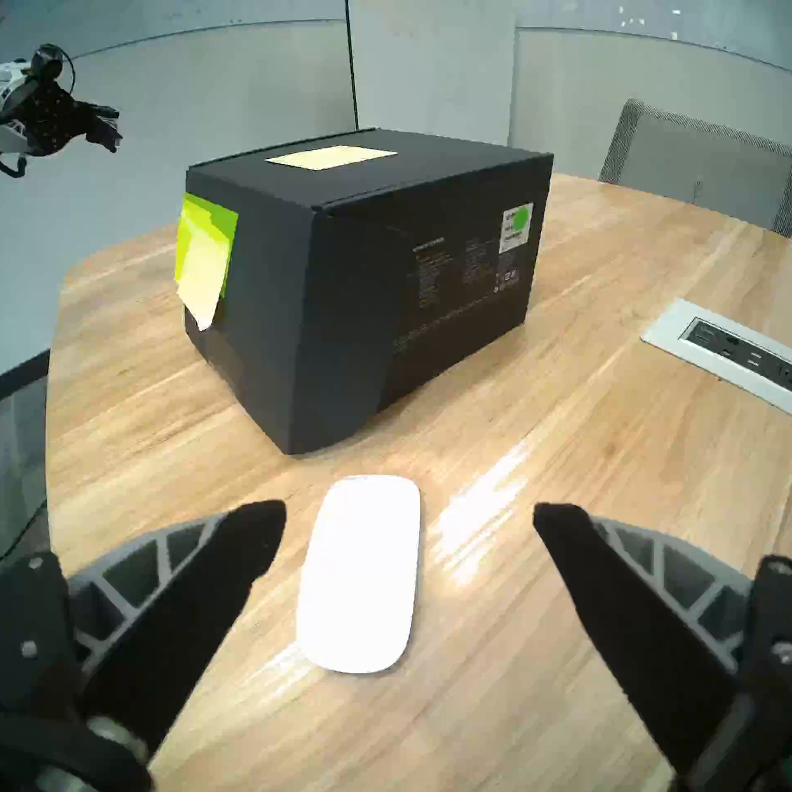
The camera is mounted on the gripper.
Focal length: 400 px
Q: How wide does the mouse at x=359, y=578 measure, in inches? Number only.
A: 2.4
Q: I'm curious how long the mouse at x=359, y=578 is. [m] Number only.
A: 0.110
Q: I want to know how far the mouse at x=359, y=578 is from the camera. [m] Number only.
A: 0.196
